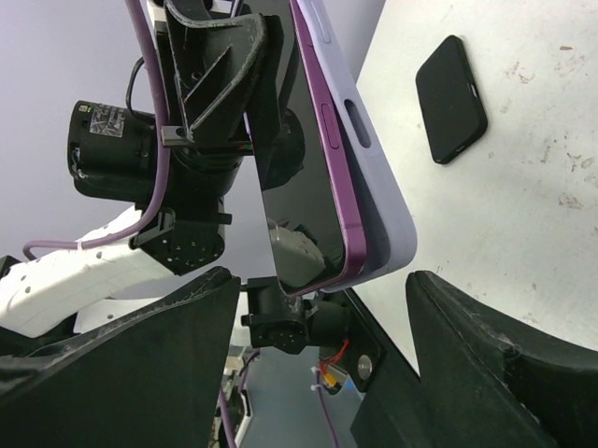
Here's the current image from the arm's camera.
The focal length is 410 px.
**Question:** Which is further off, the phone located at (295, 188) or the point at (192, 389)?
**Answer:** phone located at (295, 188)

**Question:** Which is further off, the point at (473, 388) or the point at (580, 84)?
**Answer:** point at (580, 84)

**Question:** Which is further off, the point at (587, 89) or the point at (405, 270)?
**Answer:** point at (405, 270)

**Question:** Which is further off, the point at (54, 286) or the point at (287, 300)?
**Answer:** point at (287, 300)

